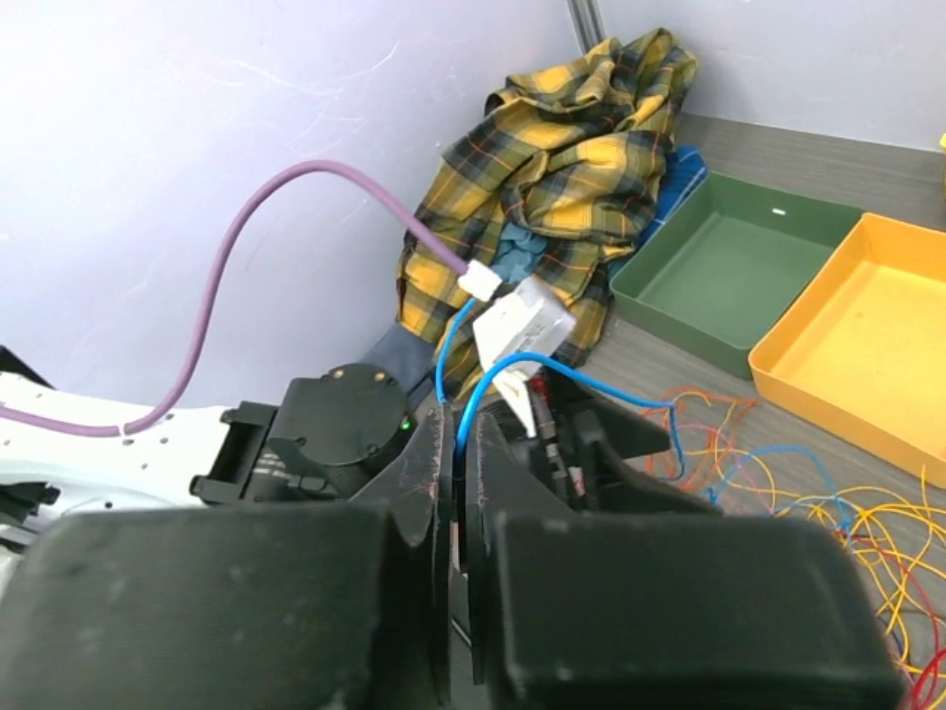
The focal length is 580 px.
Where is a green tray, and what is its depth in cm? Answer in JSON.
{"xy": [730, 259], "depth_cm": 68.2}
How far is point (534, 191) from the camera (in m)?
0.69
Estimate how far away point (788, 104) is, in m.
0.74
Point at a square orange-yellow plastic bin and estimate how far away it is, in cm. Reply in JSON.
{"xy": [852, 358], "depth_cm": 55.0}
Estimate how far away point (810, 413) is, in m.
0.52
